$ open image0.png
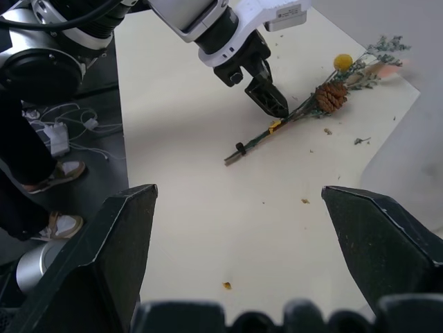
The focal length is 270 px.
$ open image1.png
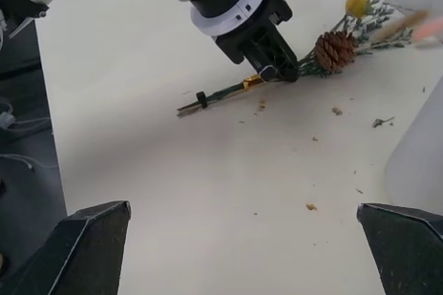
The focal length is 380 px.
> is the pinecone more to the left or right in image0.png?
right
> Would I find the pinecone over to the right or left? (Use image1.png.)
right
